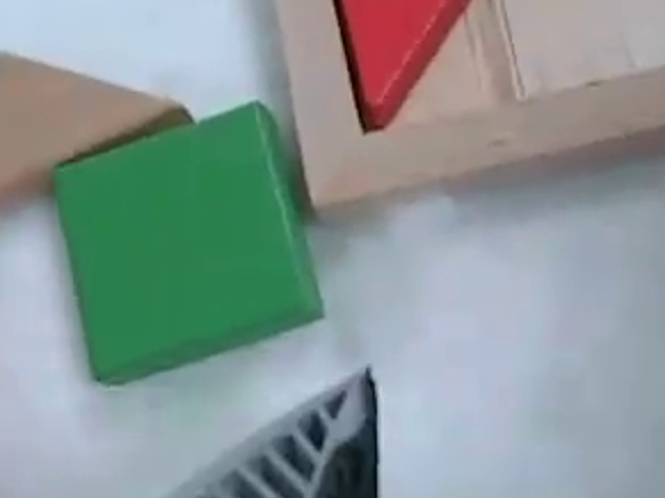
object width the green square = 3.4 cm
the tan triangle distance to camera = 16.1 cm
